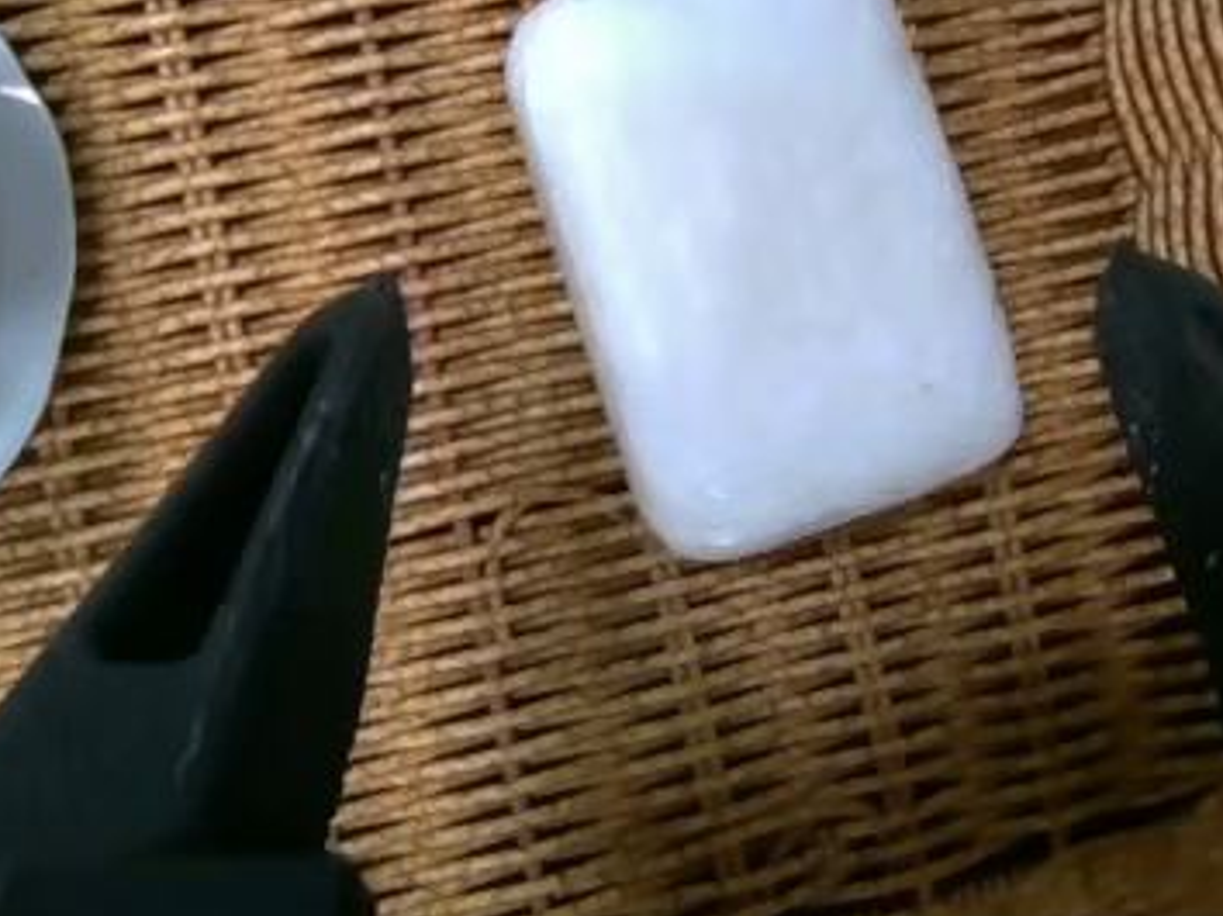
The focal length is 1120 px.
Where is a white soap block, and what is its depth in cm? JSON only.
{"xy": [741, 164], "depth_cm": 15.7}
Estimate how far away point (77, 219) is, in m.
0.172
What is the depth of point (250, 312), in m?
0.174
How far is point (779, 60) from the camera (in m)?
0.158
